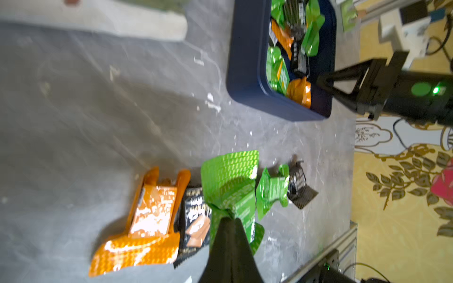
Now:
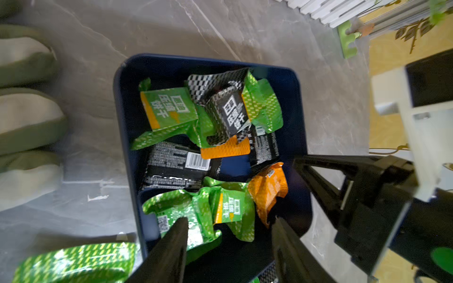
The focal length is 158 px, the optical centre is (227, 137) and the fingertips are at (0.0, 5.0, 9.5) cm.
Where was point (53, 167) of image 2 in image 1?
[185, 21]
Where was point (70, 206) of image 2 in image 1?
[185, 59]
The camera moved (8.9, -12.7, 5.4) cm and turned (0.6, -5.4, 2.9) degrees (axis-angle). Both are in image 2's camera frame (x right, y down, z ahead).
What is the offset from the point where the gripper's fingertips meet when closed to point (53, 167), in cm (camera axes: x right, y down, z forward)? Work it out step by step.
In image 1: (185, 21)
Lens distortion: small
Corrected for the turn = (185, 21) rotated by (-0.6, 5.4, -2.9) degrees = (195, 28)
Disparity in x = 195 − 53 = 142 px
Pixels from centre = 195 − 227 = -32 px
Depth = (focal length × move right − pixels from centre × move ahead) / disparity = (158 × 8.9 − (-32) × 5.4) / 142 = (1406.2 − (-172.8)) / 142 = 1579 / 142 = 11.1 cm
Right of the camera = (x − centre x) × depth / focal length = (53 − 227) × 11.1 / 158 = -12.2 cm
Down from the camera = (y − centre y) × depth / focal length = (167 − 137) × 11.1 / 158 = 2.1 cm
From the fingertips = (right, down, depth) − fingertips = (-12.2, 2.1, 11.1) − (0.0, 5.0, 9.5) = (-12.2, -2.9, 1.6) cm
Is that point where the fingertips would close? no
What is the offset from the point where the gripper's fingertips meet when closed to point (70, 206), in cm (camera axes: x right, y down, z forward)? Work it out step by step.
In image 1: (185, 59)
Lens distortion: small
Corrected for the turn = (185, 59) rotated by (-0.6, 5.4, -2.9) degrees = (197, 64)
Disparity in y = 64 − 206 = -142 px
Pixels from centre = 64 − 137 = -73 px
Depth = (focal length × move down − pixels from centre × move ahead) / disparity = (158 × (-12.7) − (-73) × 5.4) / (-142) = (-2006.6 − (-394.2)) / (-142) = -1612.4 / (-142) = 11.4 cm
Right of the camera ≈ -11.4 cm
Down from the camera ≈ 4.7 cm
From the fingertips = (right, down, depth) − fingertips = (-11.4, 4.7, 11.4) − (0.0, 5.0, 9.5) = (-11.4, -0.3, 1.9) cm
Is that point where the fingertips would close? no
